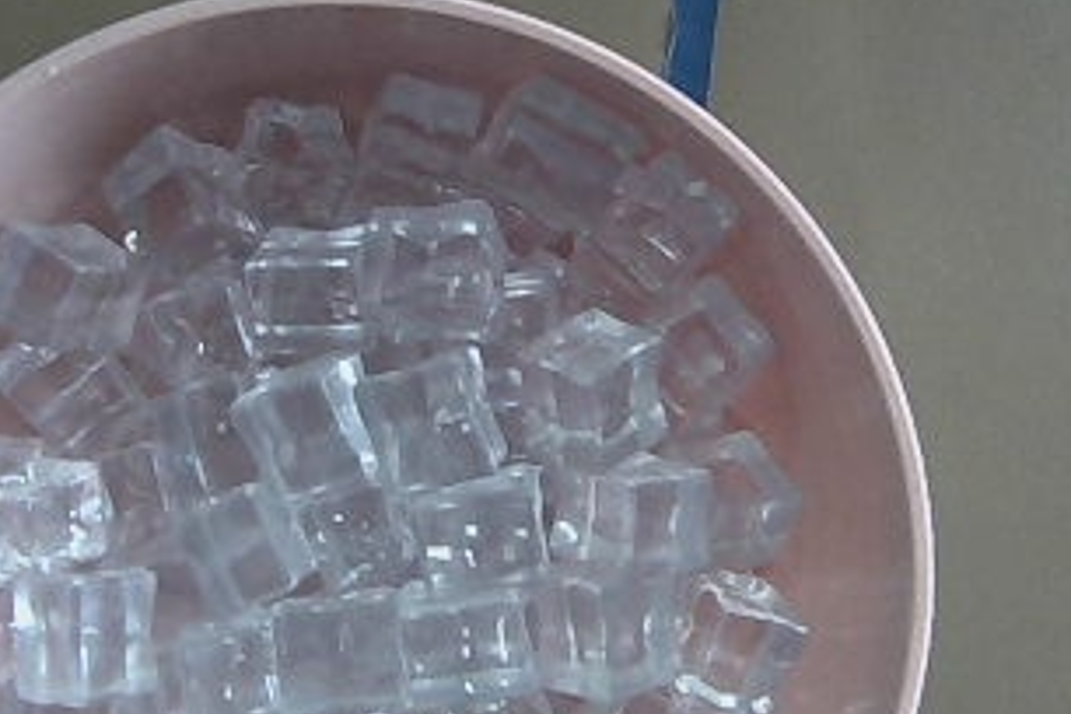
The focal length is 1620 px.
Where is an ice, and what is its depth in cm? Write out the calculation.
Pixel: (743, 628)
Opposite edges: (689, 634), (797, 664)
Span in the image = √((797 - 689)² + (664 - 634)²) = 112 px
Real span ≈ 2.2 cm
Distance = focal length · real span / span in the image = 1620 · 2.2 / 112 = 31.8 cm
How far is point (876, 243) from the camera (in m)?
0.363
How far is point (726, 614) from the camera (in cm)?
31.5
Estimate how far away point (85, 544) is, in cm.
31.3
